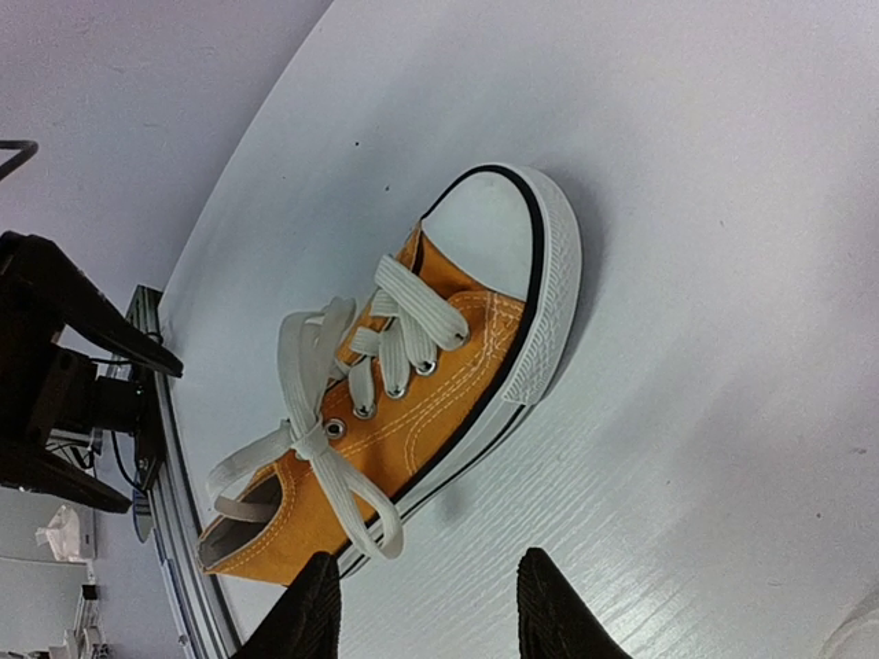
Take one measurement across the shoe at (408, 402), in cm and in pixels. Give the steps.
Physical size: about 9.3 cm
Edges: (310, 313), (474, 463)
Apparent size = sqrt((474 - 310)^2 + (463 - 313)^2) = 222 px
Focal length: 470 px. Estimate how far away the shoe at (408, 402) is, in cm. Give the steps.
Depth = focal length * physical size / apparent size = 470 * 9.3 / 222 = 19.7 cm
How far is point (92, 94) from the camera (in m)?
0.409
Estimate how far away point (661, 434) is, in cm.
15.1
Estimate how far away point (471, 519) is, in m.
0.194
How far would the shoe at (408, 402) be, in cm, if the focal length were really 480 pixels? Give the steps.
Depth = focal length * physical size / apparent size = 480 * 9.3 / 222 = 20.1 cm
